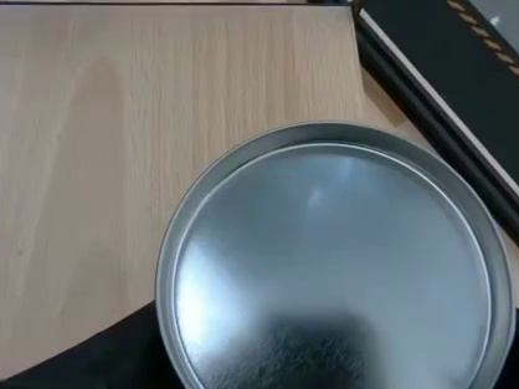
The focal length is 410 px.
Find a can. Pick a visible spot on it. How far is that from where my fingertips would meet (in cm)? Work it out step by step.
Where the fingertips would meet: at (325, 295), depth ≈ 10.9 cm
Can: at (335, 296), depth ≈ 7.9 cm
Ahead = object depth - fingertip depth = 7.9 - 10.9 = -3.0 cm
Right of the fingertips ≈ -0.1 cm
Down from the fingertips ≈ -0.5 cm
Distance = √(ahead² + right² + down²) = √((-3.0)² + (-0.1)² + (-0.5)²) = 3.0 cm
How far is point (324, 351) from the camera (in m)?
0.075
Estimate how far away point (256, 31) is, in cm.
20.1
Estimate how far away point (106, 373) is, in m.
0.061
